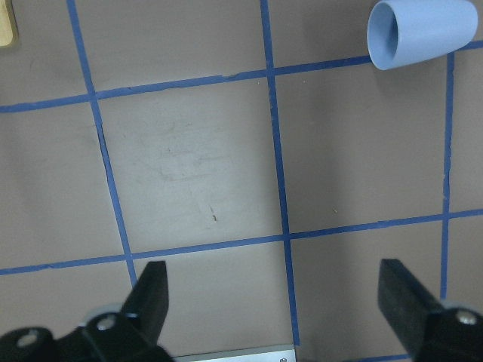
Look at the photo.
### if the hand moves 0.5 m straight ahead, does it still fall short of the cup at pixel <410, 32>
no

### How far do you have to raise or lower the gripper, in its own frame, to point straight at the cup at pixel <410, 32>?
150 mm up

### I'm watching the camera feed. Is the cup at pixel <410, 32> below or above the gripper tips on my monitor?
above

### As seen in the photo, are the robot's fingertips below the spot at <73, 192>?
yes

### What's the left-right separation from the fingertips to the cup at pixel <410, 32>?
161 mm right

